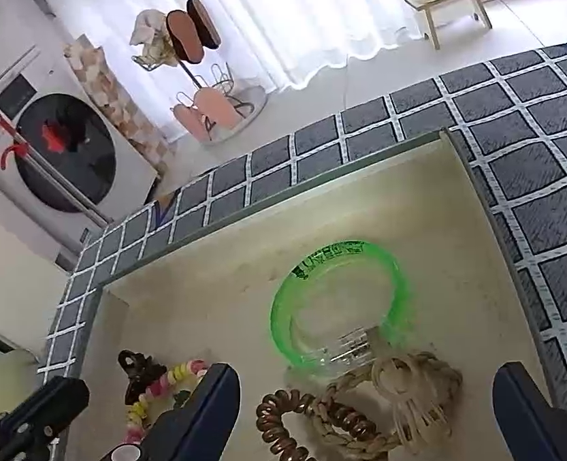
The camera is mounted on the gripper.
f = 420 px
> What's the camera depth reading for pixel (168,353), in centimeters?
27.0 centimetres.
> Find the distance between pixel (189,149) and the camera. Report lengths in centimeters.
196.2 centimetres.
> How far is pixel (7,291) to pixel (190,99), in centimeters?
130.0 centimetres.
